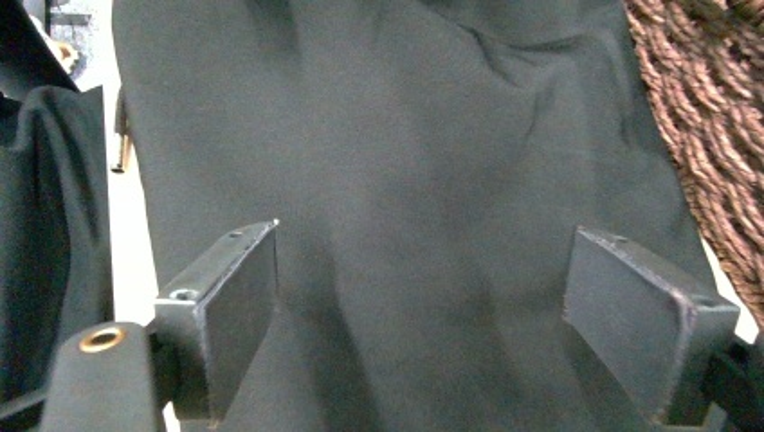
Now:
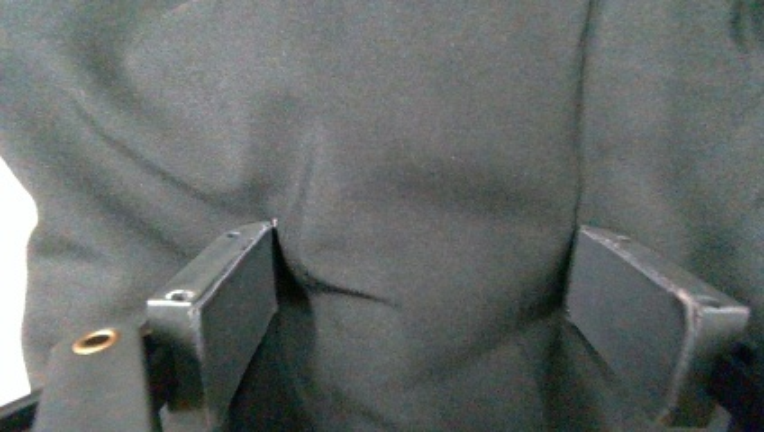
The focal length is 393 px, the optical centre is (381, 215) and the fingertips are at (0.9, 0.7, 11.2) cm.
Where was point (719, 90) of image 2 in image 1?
[608, 165]
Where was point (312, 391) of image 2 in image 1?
[354, 359]
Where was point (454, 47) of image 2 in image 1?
[460, 135]
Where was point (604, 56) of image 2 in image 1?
[541, 131]
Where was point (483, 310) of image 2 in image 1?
[466, 293]
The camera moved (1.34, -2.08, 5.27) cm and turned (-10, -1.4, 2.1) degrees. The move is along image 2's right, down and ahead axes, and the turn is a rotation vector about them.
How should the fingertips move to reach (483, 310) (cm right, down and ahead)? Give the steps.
Match in image 1: (466, 293)
Lens distortion: small
Without the rotation = (466, 293) rotated by (10, 1.4, -2.1) degrees = (476, 220)
Disparity in y = 220 - 310 = -90 px
Pixels from centre = 220 - 215 = 5 px
Depth = (focal length * move down - pixels from centre * move ahead) / disparity = (393 * (-2.08) - 5 * 5.27) / (-90) = (-817.44 - 26.35) / (-90) = -843.79 / (-90) = 9.4 cm
Right of the camera = (x - centre x) * depth / focal length = (483 - 381) * 9.4 / 393 = 2.4 cm
Down from the camera = (y - centre y) * depth / focal length = (310 - 215) * 9.4 / 393 = 2.3 cm
From the fingertips = (right, down, depth) - fingertips = (2.4, 2.3, 9.4) - (0.9, 0.7, 11.2) = (1.5, 1.6, -1.8) cm
Is that point where the fingertips would close? yes
